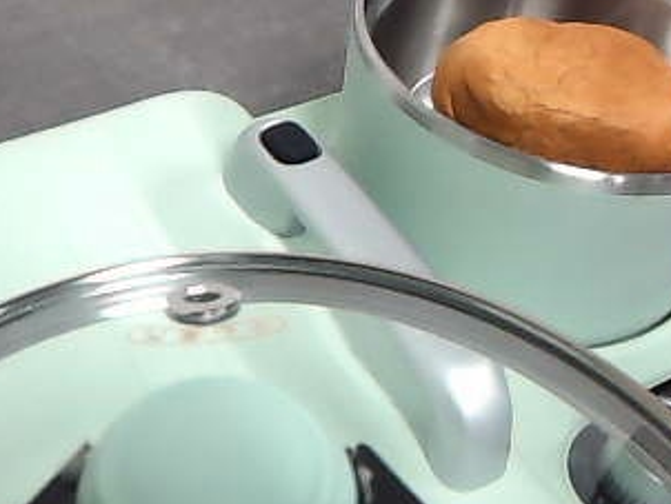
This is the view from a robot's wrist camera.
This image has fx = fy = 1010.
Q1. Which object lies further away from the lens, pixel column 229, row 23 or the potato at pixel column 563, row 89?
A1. The farther one is pixel column 229, row 23.

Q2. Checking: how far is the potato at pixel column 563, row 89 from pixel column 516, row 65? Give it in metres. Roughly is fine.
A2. Around 0.02 m, point to point.

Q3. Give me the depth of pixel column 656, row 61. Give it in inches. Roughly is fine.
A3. Its depth is about 15 in.

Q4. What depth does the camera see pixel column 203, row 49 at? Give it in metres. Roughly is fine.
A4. Roughly 0.57 m from the viewpoint.

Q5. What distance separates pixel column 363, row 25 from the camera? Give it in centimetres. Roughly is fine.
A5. 36 cm, roughly.

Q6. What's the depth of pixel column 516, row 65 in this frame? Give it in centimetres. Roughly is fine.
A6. It's about 37 cm away.

